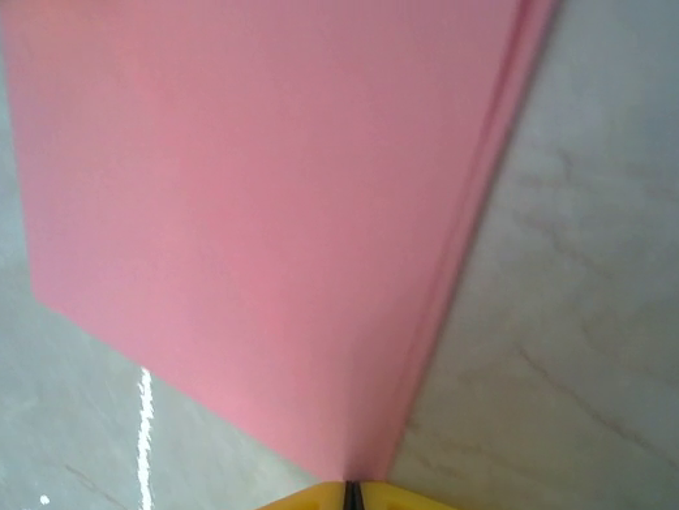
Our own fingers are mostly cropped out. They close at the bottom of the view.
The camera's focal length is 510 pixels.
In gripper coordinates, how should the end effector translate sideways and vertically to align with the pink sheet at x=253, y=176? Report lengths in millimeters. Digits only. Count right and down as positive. (-16, -57)
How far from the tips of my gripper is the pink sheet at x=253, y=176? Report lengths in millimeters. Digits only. 60
